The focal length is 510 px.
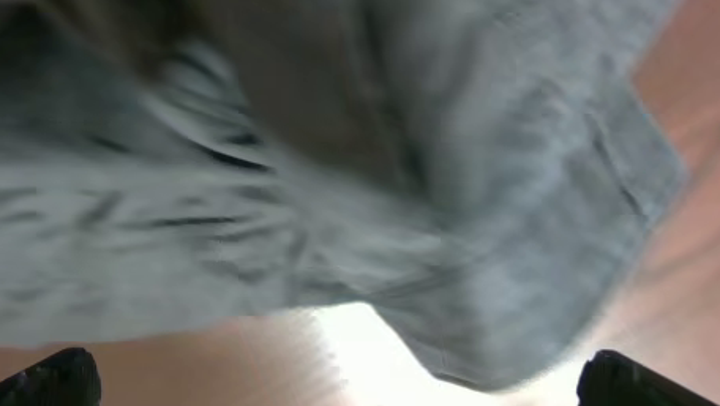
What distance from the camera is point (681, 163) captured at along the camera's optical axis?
0.931 feet

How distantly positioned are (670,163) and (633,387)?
23.9cm

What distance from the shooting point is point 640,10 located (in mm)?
259

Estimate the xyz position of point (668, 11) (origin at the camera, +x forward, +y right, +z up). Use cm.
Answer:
(26.4, 15.8, 9.8)

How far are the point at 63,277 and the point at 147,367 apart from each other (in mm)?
67

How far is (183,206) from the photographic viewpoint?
8.73 inches

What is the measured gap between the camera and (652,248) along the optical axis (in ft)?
0.973

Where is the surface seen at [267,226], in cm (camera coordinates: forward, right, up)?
(23.6, -4.3, -1.1)

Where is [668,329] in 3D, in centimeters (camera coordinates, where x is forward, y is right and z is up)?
(31.2, 18.5, -7.6)

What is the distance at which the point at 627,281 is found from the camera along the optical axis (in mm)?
299

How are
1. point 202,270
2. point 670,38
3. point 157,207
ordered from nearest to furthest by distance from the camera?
point 157,207
point 202,270
point 670,38

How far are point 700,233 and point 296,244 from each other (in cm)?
23.2

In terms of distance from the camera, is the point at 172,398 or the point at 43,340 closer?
the point at 43,340

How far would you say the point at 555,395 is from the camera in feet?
1.019

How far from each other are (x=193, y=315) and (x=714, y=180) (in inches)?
11.54

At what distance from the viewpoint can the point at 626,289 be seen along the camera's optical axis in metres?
0.300

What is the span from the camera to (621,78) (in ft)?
0.870

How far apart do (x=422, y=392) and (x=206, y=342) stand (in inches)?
4.92

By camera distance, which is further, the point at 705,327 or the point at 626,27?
the point at 705,327

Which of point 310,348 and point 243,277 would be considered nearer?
point 243,277

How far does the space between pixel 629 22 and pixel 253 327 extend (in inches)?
9.74

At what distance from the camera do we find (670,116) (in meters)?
0.279

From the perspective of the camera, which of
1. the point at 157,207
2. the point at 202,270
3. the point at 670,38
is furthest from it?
the point at 670,38
